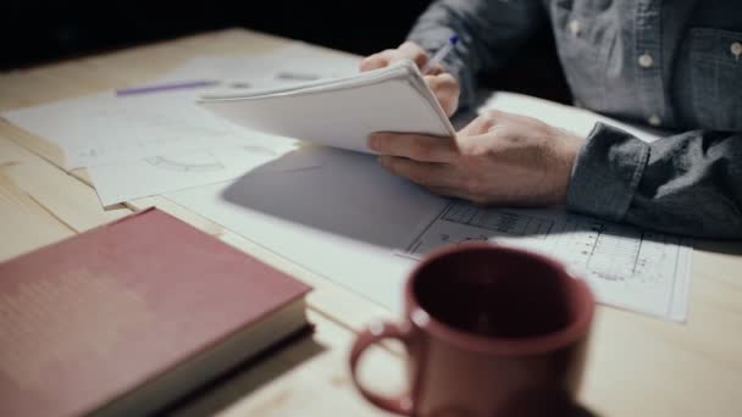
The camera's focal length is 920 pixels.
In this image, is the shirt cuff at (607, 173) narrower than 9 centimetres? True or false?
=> True.
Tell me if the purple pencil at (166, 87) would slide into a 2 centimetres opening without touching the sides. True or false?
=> True.
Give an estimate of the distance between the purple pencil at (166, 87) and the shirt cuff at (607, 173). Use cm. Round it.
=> Around 63 centimetres.
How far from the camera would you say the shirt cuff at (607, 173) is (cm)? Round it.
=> Around 86 centimetres.
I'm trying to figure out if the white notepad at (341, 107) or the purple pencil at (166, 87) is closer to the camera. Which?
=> The white notepad.
